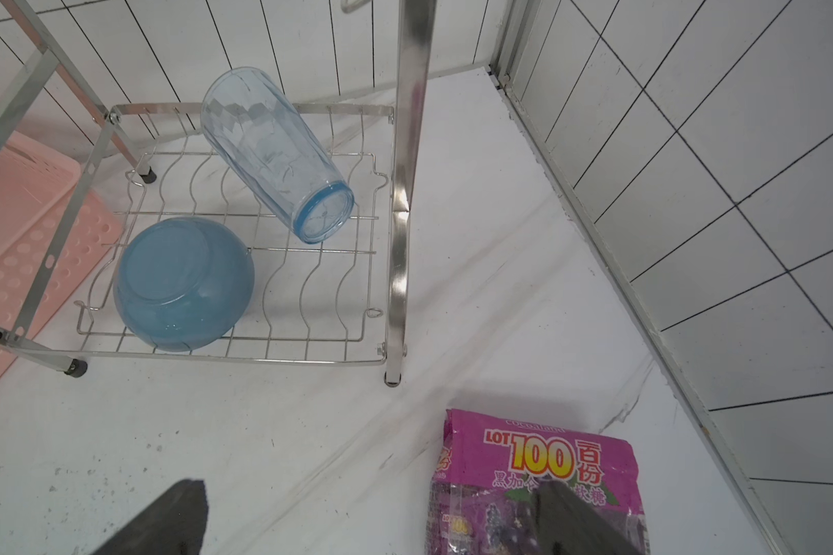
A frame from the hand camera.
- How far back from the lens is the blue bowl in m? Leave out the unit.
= 0.265
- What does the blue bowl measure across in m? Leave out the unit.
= 0.103
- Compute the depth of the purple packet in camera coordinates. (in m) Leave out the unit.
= 0.245
